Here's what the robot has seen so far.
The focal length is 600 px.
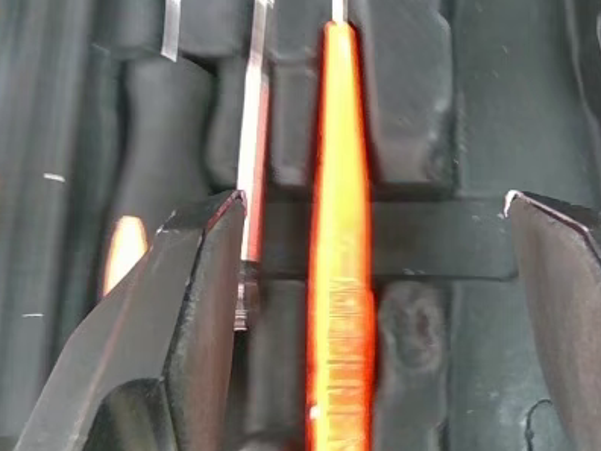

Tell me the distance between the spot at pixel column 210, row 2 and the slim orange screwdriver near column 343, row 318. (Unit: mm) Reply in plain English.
Taking depth into account, the spot at pixel column 210, row 2 and the slim orange screwdriver near column 343, row 318 are 80 mm apart.
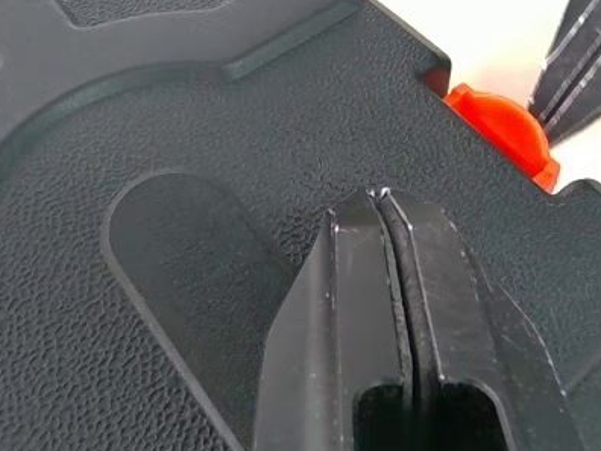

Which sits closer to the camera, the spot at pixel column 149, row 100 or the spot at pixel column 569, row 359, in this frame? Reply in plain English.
Between the spot at pixel column 149, row 100 and the spot at pixel column 569, row 359, the one more in the foreground is the spot at pixel column 569, row 359.
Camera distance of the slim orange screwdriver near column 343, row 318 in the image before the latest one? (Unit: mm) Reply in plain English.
The distance from the camera to the slim orange screwdriver near column 343, row 318 in the image before the latest one is 116 mm.
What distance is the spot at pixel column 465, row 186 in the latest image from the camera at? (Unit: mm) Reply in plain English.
From the lens, the spot at pixel column 465, row 186 in the latest image is about 114 mm away.
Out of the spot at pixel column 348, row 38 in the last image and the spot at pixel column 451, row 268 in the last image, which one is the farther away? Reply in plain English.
Between the spot at pixel column 451, row 268 in the last image and the spot at pixel column 348, row 38 in the last image, the one that lies farther from the camera is the spot at pixel column 348, row 38 in the last image.
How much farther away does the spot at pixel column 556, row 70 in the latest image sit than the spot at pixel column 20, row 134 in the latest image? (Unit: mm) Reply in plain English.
From the camera, the spot at pixel column 556, row 70 in the latest image is more distant than the spot at pixel column 20, row 134 in the latest image by 23 mm.
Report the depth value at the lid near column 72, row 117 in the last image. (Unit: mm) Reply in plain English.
In camera coordinates, the lid near column 72, row 117 in the last image has a depth of 117 mm.
